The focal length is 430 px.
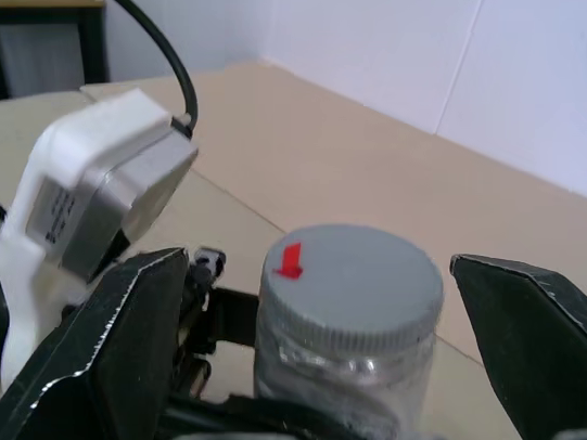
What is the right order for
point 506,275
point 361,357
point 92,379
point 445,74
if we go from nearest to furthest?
point 92,379
point 506,275
point 361,357
point 445,74

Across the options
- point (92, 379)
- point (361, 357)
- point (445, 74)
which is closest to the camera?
point (92, 379)

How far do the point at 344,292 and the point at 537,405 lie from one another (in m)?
0.054

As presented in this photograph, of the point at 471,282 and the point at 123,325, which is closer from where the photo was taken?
the point at 123,325

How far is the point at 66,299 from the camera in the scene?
0.133 m

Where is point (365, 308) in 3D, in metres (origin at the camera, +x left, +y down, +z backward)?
(-0.019, 0.023, -0.113)

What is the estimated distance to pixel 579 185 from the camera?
59.7cm

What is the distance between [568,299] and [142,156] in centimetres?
10.3

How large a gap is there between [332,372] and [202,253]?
8.7 cm

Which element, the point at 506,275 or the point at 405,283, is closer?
the point at 506,275

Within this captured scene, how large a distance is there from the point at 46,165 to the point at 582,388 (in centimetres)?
12.0

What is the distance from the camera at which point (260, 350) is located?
131 millimetres

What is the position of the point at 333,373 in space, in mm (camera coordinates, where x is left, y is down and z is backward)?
(-11, 42, -116)

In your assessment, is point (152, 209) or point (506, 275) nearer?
point (506, 275)

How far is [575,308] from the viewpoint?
68mm

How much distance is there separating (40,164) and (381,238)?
98mm

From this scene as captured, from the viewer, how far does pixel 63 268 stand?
0.122 m

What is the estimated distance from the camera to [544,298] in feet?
0.235

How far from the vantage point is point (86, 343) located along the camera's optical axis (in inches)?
2.36

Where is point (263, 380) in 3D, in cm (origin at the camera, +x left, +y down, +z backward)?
(1.0, 5.0, -13.3)

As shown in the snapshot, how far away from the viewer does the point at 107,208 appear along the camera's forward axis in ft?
0.360

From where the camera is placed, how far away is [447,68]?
660mm
